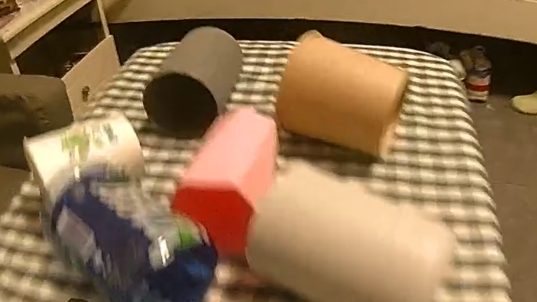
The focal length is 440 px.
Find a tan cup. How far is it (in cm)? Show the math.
Position in the image: (342, 105)
Opposite edges: (283, 76), (399, 111)
Apparent size = √((399 - 283)² + (111 - 76)²) = 121 px
Actual size ≈ 9.0 cm
Distance = focal length · actual size / apparent size = 440 · 9.0 / 121 = 32.7 cm
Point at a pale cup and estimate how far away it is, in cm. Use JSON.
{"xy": [349, 253], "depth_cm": 21.0}
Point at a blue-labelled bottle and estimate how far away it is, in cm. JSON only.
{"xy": [127, 246], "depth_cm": 21.0}
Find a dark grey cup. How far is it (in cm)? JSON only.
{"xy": [194, 84], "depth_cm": 36.0}
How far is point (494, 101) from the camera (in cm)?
131.3
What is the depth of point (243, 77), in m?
0.451
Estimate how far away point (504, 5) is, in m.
1.055
